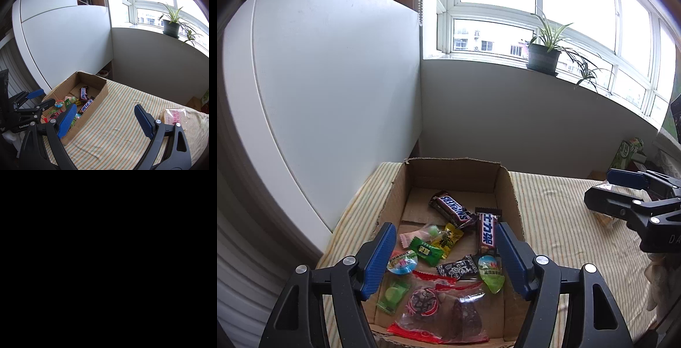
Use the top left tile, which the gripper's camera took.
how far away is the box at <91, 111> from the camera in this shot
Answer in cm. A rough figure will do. Maybe 24 centimeters.
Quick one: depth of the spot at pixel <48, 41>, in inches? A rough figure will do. That's 10 inches.
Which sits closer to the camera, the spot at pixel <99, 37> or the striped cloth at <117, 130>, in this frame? The nearer one is the striped cloth at <117, 130>.
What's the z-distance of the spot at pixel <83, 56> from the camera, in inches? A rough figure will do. Maybe 19 inches.
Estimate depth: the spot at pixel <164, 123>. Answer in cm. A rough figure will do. Somewhere near 16 centimeters.
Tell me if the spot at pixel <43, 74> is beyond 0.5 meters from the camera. No.
